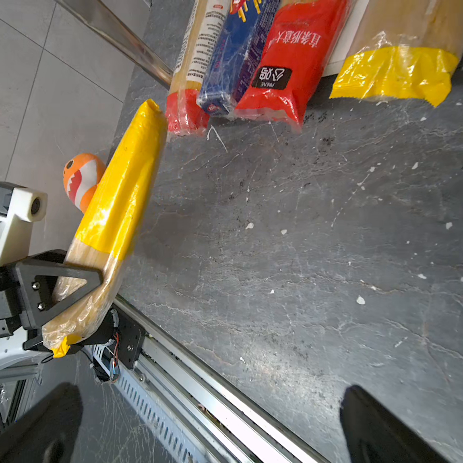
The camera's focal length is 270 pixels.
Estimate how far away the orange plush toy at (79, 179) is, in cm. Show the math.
Physical span ~ 10.3 cm
Opposite edges: (70, 199), (91, 153)
Span in pixels = sqrt((91 - 70)**2 + (199 - 153)**2) = 51 px
Distance = focal length * physical span / span in pixels = 270 * 10.3 / 51 = 54.5 cm
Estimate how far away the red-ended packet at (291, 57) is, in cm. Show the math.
Physical span ~ 6.2 cm
Opposite edges: (265, 46), (323, 70)
Span in pixels = sqrt((323 - 265)**2 + (70 - 46)**2) = 63 px
Distance = focal length * physical span / span in pixels = 270 * 6.2 / 63 = 26.6 cm
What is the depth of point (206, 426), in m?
0.362
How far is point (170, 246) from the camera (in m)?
0.475
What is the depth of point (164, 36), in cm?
62.2
